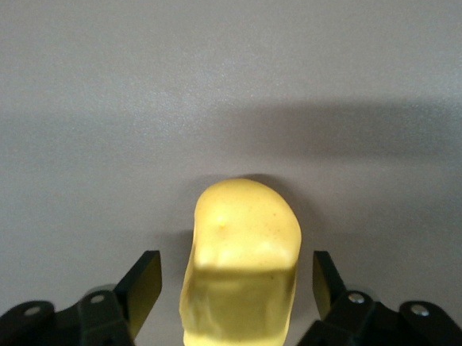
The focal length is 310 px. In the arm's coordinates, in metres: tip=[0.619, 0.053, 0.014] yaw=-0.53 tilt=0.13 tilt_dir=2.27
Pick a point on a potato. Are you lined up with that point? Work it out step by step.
Potato: at (240, 263)
Where the gripper would land: (237, 275)
Error right in the image: about 0.009 m
Error up in the image: about 0.020 m
Image right, in the arm's axes = (cos(yaw), sin(yaw)) = (cos(-0.53), sin(-0.53)) = (0.863, -0.506)
Image up, in the arm's axes = (-sin(yaw), cos(yaw)) = (0.506, 0.863)
Move = error right * image right + error up * image up = 0.009 * (0.863, -0.506) + 0.020 * (0.506, 0.863) = (0.018, 0.013) m
New position = tip + move = (0.619, 0.053) + (0.018, 0.013) = (0.637, 0.066) m
Distance to move = sqrt(0.018^2 + 0.013^2) = 0.022 m
Lined up (within 0.02 m)? 0.022 >= 0.02, so no
